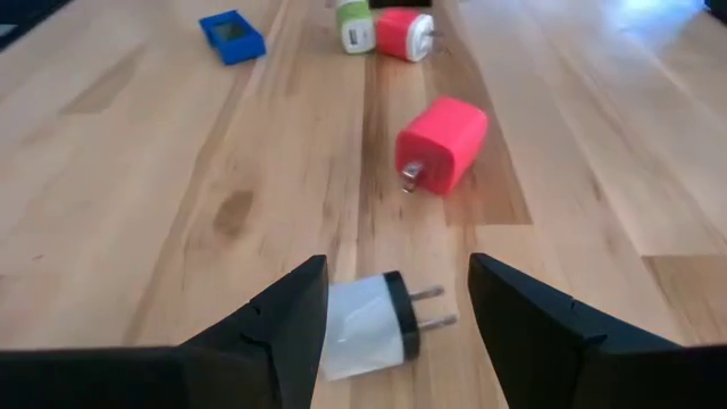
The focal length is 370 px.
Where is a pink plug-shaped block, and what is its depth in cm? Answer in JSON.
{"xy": [440, 141], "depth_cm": 17.2}
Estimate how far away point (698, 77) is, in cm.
26.3
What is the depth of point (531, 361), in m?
0.07
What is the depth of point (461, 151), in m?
0.17
